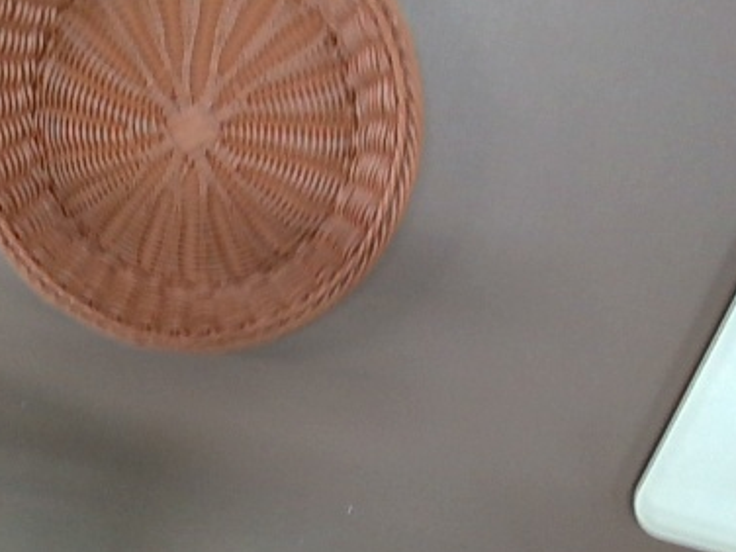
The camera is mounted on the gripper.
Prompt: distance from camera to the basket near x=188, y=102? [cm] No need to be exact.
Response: ~51 cm

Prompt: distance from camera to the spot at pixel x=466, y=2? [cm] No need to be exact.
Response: ~51 cm

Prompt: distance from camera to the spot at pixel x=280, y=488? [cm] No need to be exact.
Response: ~60 cm

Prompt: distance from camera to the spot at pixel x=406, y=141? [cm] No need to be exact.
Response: ~48 cm

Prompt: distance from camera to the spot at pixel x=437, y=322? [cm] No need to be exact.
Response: ~57 cm

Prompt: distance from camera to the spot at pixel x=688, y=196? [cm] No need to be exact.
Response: ~55 cm

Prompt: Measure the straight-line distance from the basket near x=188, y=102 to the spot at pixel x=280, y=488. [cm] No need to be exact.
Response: ~31 cm

